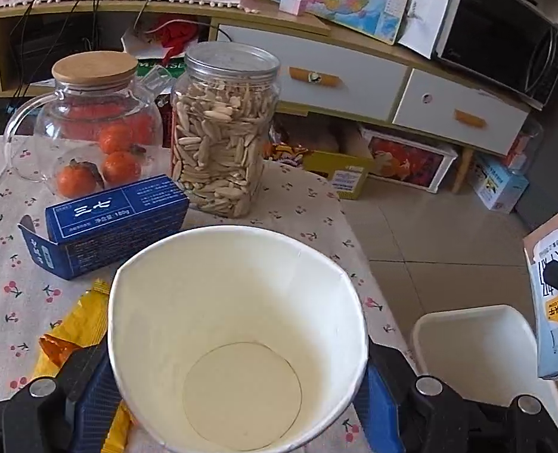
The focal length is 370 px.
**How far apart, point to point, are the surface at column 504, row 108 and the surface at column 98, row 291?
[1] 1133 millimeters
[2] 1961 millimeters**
1

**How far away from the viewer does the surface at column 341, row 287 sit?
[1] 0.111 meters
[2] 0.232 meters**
1

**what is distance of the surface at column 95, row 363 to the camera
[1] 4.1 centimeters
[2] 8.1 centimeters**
2

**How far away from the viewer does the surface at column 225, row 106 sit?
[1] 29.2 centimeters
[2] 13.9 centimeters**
1

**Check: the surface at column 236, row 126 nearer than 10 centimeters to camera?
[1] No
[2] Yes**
1

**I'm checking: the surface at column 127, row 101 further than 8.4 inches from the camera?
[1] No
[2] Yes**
2

